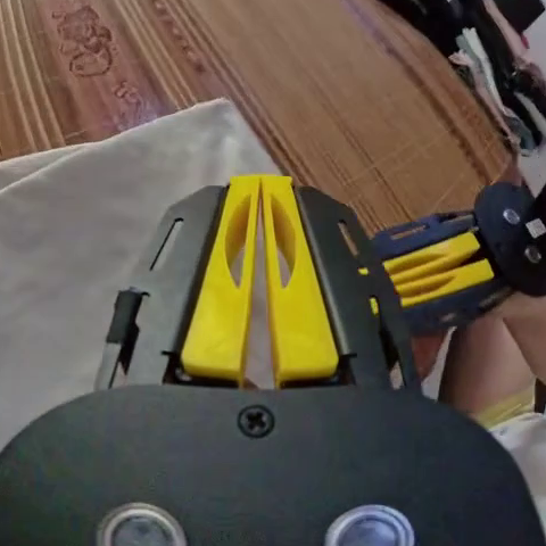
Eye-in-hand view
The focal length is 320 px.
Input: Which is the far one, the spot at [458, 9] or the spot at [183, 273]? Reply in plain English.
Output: Of the spot at [458, 9] and the spot at [183, 273], the one with the larger depth is the spot at [458, 9].
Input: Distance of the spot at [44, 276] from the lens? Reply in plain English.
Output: The distance between the lens and the spot at [44, 276] is 0.163 m.
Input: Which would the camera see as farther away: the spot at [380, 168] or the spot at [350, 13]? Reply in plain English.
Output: Depth comparison of the spot at [380, 168] and the spot at [350, 13]: the farther is the spot at [350, 13].
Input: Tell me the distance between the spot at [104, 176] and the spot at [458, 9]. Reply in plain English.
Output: The real-world distance between the spot at [104, 176] and the spot at [458, 9] is approximately 1.104 m.
